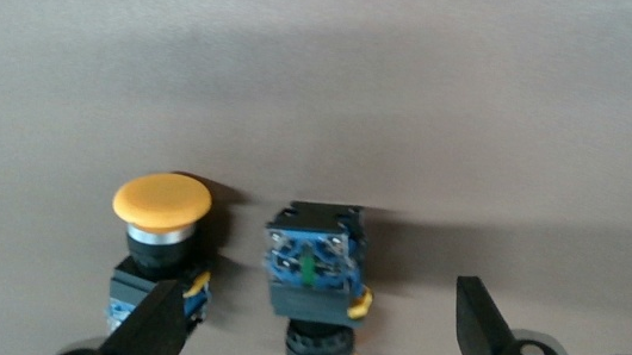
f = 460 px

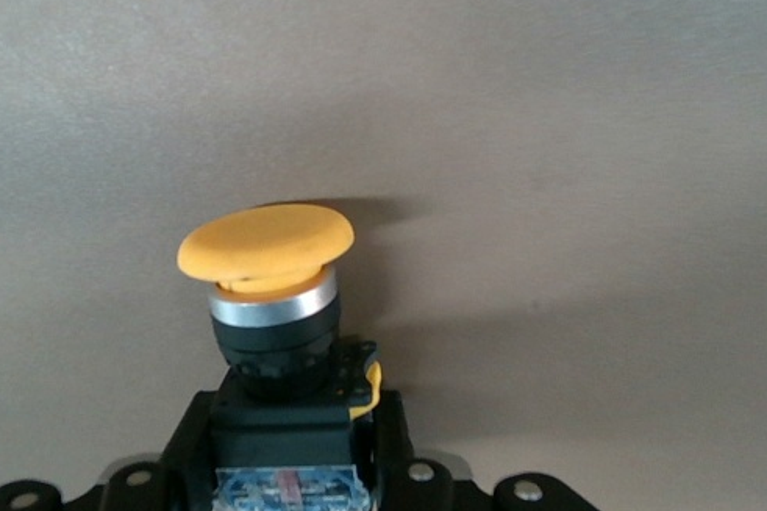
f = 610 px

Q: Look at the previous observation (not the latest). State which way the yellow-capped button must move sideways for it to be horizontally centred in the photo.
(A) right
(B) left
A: (A)
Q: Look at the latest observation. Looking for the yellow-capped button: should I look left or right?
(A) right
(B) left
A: (B)
